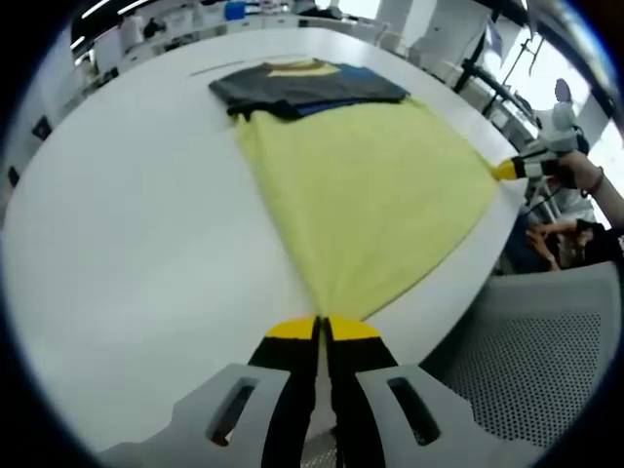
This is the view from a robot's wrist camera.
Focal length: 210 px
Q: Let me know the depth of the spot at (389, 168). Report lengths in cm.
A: About 19.6 centimetres.
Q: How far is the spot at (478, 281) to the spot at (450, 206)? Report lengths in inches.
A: About 3.3 inches.
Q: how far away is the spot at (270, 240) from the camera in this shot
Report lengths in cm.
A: About 14.2 centimetres.
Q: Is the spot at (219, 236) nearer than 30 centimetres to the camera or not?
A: Yes.
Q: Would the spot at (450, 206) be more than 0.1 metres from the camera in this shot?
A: Yes.
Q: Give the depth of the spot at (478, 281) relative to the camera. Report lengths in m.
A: About 0.152 metres.
